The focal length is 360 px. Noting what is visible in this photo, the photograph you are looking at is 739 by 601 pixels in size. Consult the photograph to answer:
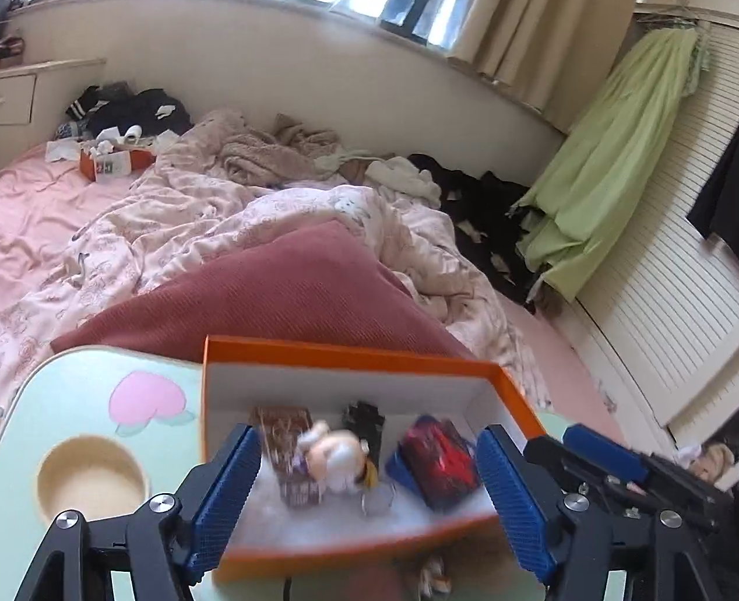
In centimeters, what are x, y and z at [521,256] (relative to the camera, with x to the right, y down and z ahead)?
(50.9, -15.5, 113.2)

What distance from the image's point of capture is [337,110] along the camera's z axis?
3.643 feet

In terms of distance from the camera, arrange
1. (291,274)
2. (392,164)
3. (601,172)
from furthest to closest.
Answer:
1. (392,164)
2. (601,172)
3. (291,274)

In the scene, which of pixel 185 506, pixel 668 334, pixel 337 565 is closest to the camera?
pixel 185 506

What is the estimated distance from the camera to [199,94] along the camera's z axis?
99.1 cm

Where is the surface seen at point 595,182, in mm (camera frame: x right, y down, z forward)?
(668, -368, 876)

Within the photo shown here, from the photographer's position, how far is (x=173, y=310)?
0.267 metres

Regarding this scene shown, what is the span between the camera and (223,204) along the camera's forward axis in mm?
687

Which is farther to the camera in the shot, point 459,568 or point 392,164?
point 392,164

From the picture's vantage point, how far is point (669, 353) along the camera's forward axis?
0.689m

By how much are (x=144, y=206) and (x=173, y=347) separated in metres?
0.479

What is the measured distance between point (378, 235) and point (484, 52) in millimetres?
912

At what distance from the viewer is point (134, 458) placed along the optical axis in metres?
0.171

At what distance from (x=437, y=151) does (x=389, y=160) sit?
0.245m

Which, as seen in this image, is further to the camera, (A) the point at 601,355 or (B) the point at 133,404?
(A) the point at 601,355

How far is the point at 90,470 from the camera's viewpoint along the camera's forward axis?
0.155m

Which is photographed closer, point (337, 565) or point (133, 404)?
point (337, 565)

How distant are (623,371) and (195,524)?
1073mm

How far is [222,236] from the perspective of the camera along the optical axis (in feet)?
1.570

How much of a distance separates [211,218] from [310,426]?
55.4 cm

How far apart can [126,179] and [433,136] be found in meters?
1.008

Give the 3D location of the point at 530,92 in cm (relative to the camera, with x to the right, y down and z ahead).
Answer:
(57.4, -76.6, 104.5)

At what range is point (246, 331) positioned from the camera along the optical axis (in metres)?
0.279
